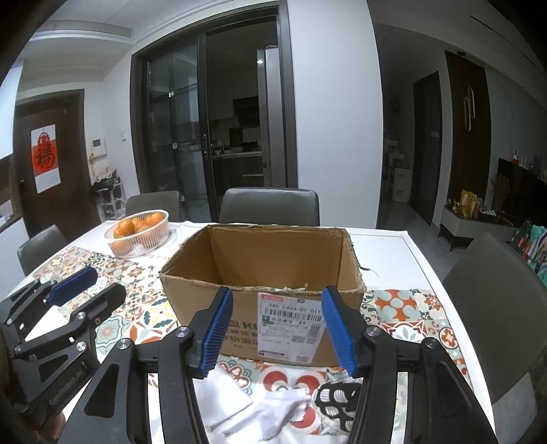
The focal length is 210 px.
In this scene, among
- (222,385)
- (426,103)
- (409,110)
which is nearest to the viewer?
(222,385)

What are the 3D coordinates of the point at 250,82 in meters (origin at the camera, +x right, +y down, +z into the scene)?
(-0.439, -2.571, 2.857)

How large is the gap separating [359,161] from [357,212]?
37.0 cm

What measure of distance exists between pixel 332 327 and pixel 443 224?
2.580 m

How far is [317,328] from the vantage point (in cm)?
20.7

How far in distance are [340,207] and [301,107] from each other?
2.464ft

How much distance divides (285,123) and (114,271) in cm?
129.1

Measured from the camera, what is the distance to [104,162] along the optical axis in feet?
5.476

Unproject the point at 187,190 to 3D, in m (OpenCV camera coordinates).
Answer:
(-0.814, -0.410, 1.789)

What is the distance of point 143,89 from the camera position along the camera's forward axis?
136.5 centimetres

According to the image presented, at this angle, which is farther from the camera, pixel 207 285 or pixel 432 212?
pixel 432 212

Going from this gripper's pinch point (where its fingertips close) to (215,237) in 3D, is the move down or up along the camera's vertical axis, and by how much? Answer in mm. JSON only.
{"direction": "up", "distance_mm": 32}

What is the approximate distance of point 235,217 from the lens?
760mm

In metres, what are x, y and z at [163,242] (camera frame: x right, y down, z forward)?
(-0.375, 0.024, 0.627)

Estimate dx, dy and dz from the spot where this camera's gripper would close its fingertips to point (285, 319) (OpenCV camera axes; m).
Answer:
(0.008, 0.051, 0.078)

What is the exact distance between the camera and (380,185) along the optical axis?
51.32 inches

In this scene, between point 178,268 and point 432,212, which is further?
point 432,212

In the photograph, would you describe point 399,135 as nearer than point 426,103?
No

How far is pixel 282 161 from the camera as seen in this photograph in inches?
58.49

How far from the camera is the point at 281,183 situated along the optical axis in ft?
5.224

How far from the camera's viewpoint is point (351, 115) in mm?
1141

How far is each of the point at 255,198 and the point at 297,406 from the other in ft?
2.133

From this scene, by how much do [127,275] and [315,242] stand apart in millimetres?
495

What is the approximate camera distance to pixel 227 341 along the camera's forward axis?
250 millimetres

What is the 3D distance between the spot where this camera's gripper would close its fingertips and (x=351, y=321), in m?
0.055

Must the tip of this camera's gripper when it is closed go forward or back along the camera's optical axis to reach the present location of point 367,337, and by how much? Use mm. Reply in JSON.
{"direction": "back", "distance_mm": 58}

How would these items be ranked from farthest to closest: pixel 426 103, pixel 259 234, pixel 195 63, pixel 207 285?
1. pixel 426 103
2. pixel 195 63
3. pixel 259 234
4. pixel 207 285
